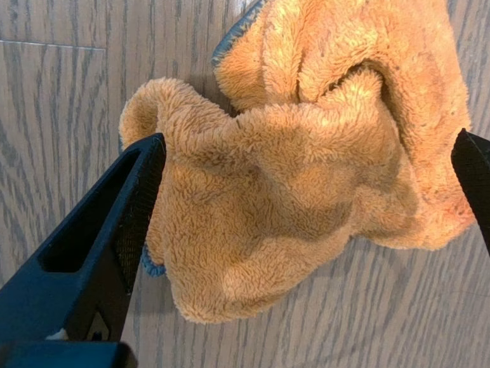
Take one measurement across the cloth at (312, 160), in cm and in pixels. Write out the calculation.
Actual span ≈ 12.6 cm
Endpoints: (254, 0), (344, 247)
Span in pixels = √((344 - 254)² + (247 - 0)²) = 263 px
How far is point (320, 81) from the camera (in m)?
0.169
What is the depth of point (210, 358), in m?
0.248
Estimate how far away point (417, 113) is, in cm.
17.2
